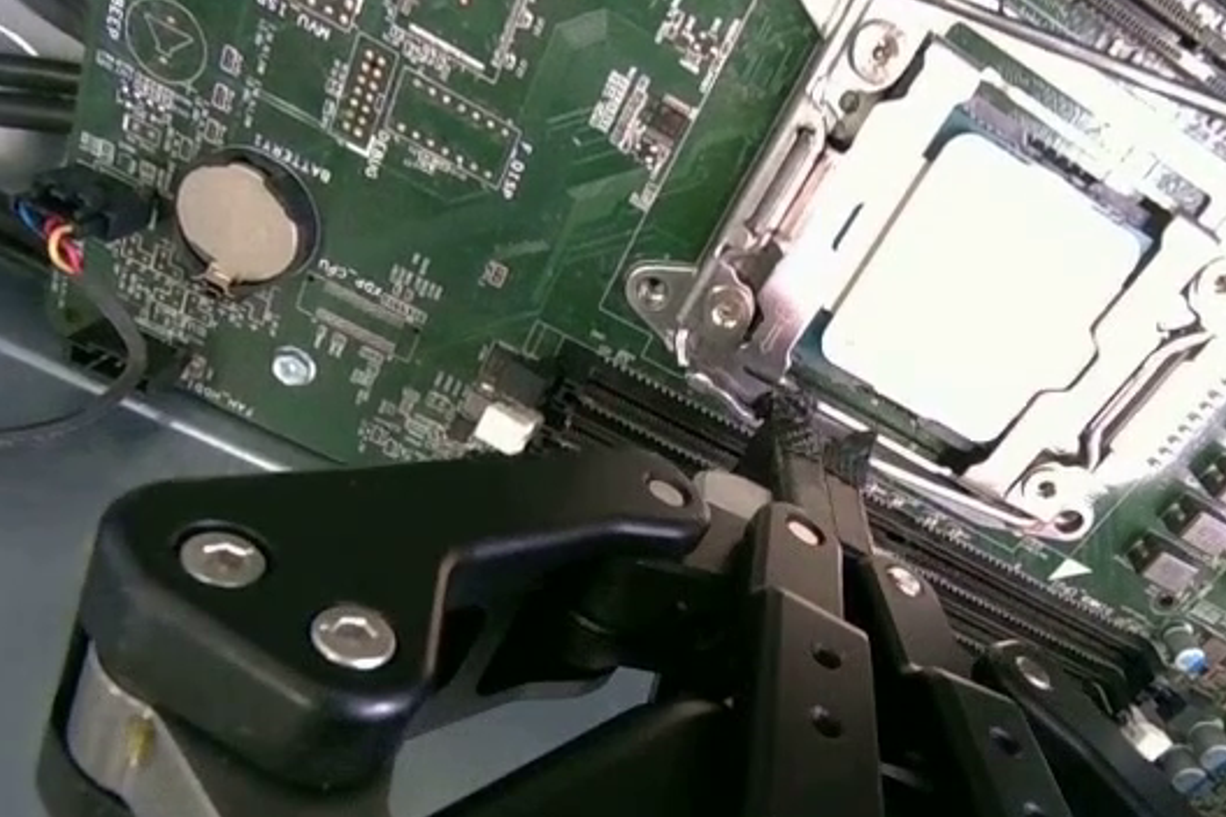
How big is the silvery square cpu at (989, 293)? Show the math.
True span ≈ 4.3 cm
Edge pixels: (913, 410), (1062, 182)
Apparent span = √((1062 − 913)² + (410 − 182)²) = 272 px
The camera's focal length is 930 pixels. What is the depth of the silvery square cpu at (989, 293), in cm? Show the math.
Distance from the camera = focal length × true span ÷ apparent span = 930 × 4.3 ÷ 272 = 14.7 cm
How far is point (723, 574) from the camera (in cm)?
11.3
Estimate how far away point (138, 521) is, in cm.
7.2
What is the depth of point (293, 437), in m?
0.180
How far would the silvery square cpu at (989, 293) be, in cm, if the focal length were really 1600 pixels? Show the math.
Distance from the camera = focal length × true span ÷ apparent span = 1600 × 4.3 ÷ 272 = 25.3 cm
